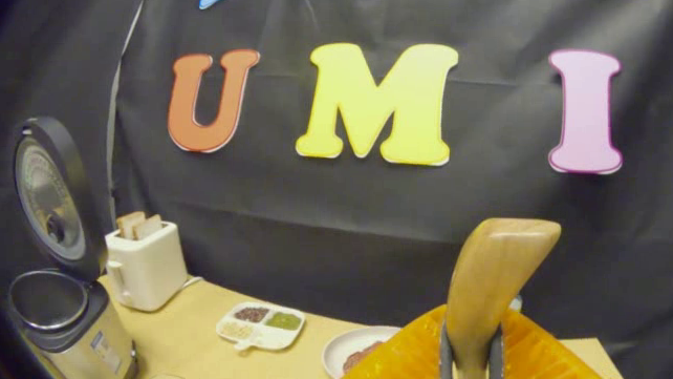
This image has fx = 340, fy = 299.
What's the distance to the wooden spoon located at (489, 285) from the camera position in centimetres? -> 9.0
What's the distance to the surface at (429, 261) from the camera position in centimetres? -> 66.7
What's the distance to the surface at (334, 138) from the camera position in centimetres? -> 72.8
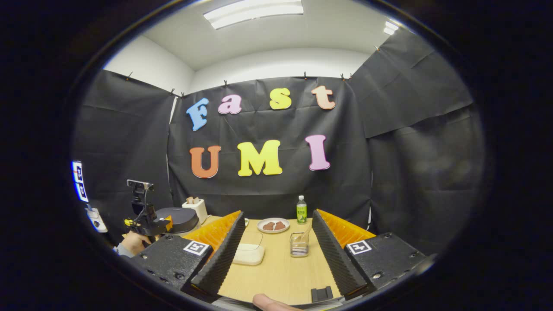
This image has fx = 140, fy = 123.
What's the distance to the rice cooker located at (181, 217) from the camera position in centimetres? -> 40.5
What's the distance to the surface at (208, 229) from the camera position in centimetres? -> 9.5
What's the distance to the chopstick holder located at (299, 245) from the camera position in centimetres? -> 42.4
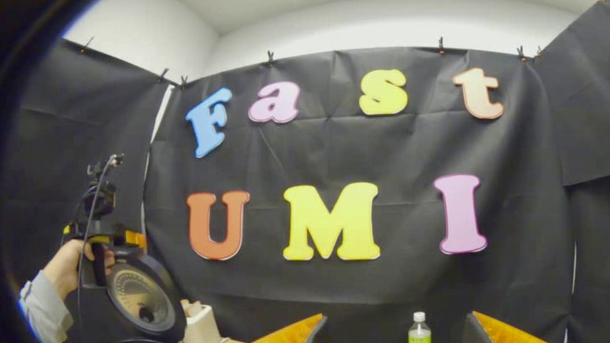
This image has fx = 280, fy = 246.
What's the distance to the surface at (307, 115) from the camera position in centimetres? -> 105.2
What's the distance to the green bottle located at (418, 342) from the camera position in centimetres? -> 48.7
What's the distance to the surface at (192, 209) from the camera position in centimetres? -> 105.9
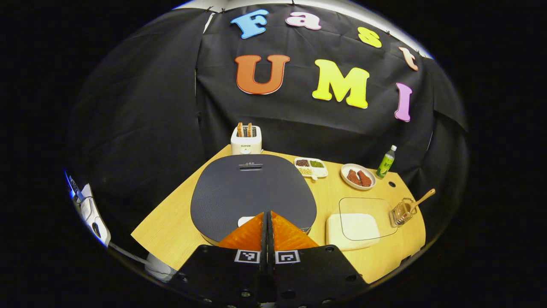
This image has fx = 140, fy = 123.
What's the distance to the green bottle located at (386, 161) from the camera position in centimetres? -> 50.4
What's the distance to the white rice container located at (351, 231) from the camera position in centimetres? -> 28.2
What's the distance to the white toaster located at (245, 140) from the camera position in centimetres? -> 49.0
